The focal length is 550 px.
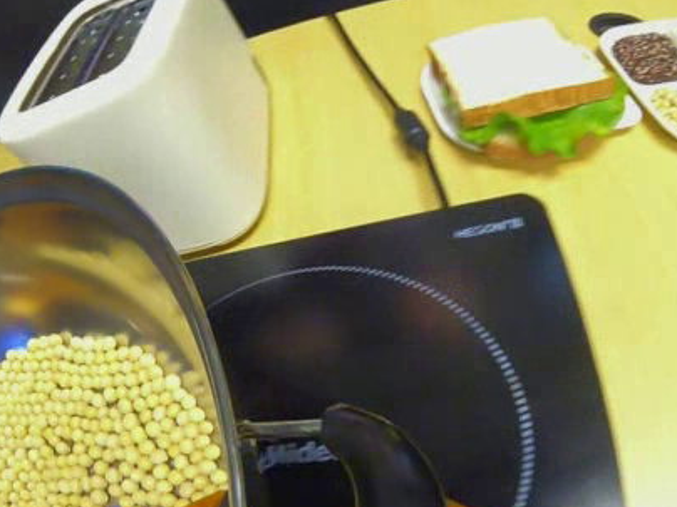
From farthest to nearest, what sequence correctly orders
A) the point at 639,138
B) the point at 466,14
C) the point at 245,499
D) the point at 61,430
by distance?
the point at 466,14, the point at 639,138, the point at 61,430, the point at 245,499

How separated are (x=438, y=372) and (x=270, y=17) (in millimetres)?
615

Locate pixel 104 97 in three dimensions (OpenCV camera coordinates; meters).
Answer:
(-0.125, -0.096, 0.262)

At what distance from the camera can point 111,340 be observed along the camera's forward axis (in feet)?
0.690

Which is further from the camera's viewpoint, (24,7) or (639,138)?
(24,7)

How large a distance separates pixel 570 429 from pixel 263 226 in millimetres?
261

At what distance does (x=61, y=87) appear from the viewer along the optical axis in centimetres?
28.3

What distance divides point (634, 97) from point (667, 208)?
4.57 inches

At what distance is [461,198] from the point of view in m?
0.344

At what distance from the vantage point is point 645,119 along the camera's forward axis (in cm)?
33.2

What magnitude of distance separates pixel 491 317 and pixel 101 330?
6.76 inches

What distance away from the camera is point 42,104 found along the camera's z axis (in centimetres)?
27.4

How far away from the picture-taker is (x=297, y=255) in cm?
29.0

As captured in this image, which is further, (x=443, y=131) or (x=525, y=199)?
(x=443, y=131)

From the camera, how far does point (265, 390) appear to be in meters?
0.246

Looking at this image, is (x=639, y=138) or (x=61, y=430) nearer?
(x=61, y=430)

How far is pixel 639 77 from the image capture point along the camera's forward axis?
343 millimetres

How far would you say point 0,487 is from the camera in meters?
0.187

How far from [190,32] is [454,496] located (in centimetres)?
32.9

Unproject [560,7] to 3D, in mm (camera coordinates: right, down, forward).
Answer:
(218, -272, 444)

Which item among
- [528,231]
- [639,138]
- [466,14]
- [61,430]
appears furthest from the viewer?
[466,14]

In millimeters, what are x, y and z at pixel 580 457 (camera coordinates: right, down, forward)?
(99, 93, 188)

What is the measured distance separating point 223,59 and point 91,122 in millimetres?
139
